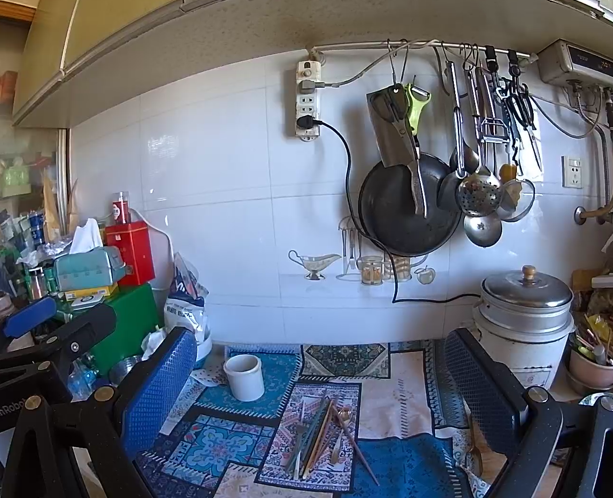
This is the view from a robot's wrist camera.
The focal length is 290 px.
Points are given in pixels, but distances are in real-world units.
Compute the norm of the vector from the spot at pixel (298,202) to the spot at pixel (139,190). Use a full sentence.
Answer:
As the crow flies, the spot at pixel (298,202) to the spot at pixel (139,190) is 52.7cm.
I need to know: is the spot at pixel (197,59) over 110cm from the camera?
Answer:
No.
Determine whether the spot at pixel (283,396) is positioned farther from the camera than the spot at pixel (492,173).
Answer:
Yes.
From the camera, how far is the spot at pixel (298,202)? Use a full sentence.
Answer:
From the viewpoint of this photo, the spot at pixel (298,202) is 72.6cm away.
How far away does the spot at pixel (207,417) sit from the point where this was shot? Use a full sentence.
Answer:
In this image, the depth of the spot at pixel (207,417) is roughly 57.9cm.
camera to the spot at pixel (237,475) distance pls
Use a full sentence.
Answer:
The image puts the spot at pixel (237,475) at a depth of 41.8cm.
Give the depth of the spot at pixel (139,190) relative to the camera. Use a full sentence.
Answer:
The camera is separated from the spot at pixel (139,190) by 81.9cm.
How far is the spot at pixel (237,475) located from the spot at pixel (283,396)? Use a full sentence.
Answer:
Between the spot at pixel (237,475) and the spot at pixel (283,396), the distance is 26.3cm.
